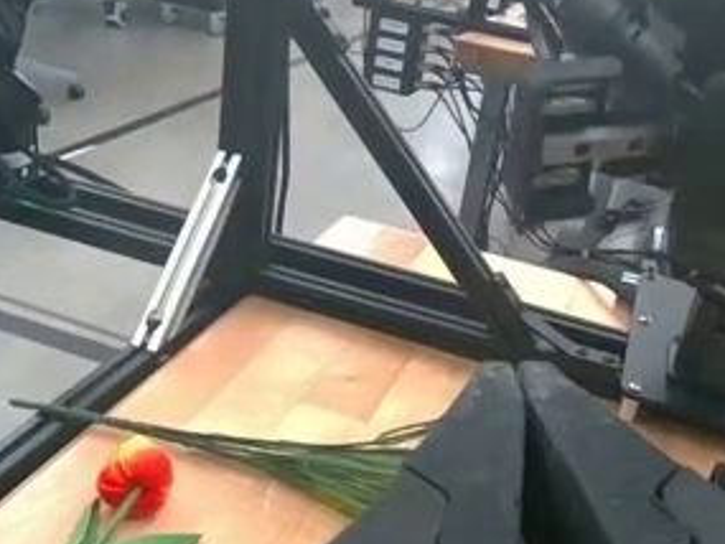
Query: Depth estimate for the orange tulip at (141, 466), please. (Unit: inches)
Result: 16.0 inches.
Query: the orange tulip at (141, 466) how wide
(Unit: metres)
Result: 0.034 metres.
